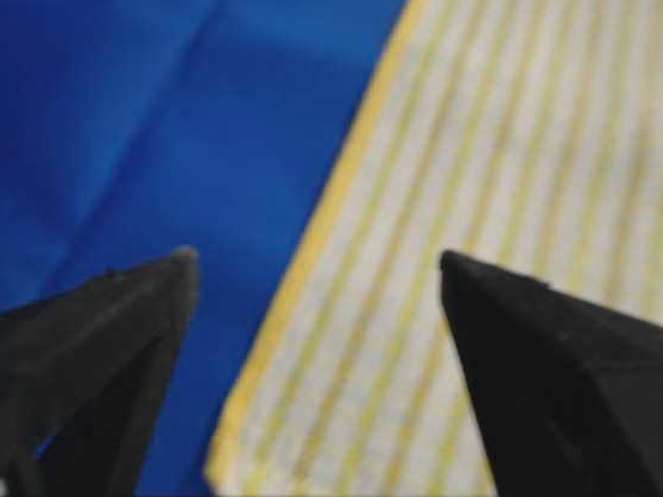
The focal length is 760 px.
how far away is pixel column 16, row 485 from pixel column 72, row 72
In cm, please. Reply in plain English.
Answer:
They're about 26.8 cm apart.
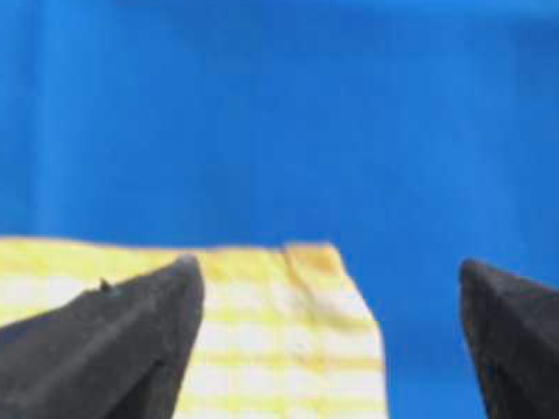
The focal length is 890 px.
how far away is pixel column 241, row 330 from pixel column 149, row 400
In cm, please. Reply in plain English.
Answer:
They're about 13.0 cm apart.
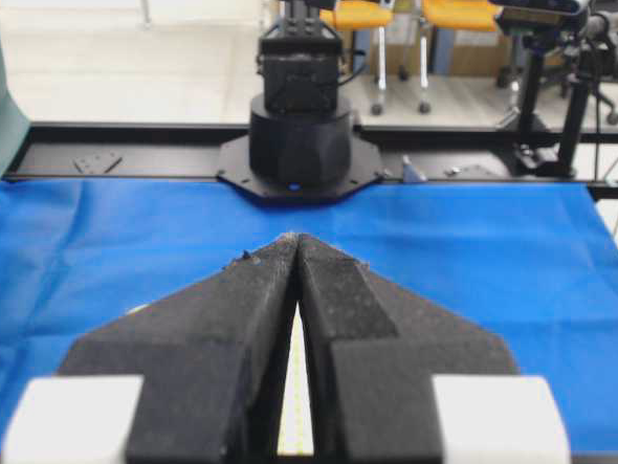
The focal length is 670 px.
how far away is pixel column 61, row 103 from pixel column 0, row 398
In cm, please. Reply in plain English.
Answer:
They're about 329.4 cm apart.
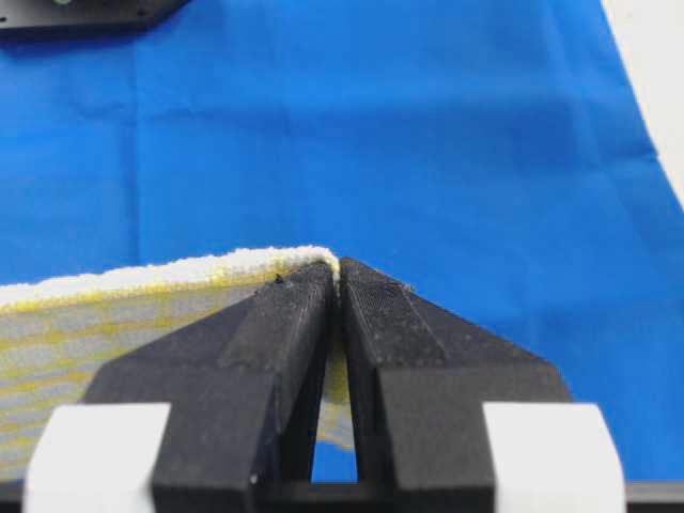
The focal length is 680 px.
how far away is pixel column 552, row 258 from pixel column 321, row 294
In cm, please. Reply in plain English.
Answer:
They're about 25.7 cm apart.
